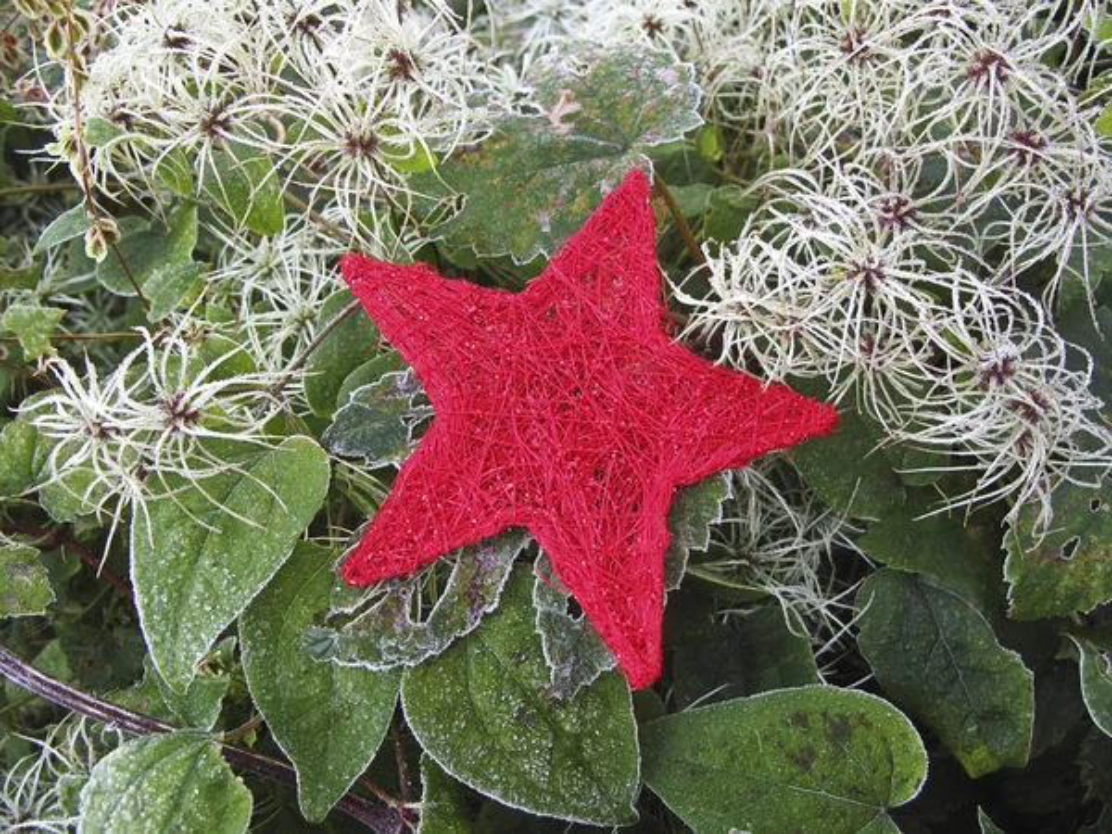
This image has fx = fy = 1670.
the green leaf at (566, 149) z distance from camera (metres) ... 0.433
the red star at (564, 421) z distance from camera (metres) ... 0.390
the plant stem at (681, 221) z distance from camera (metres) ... 0.426
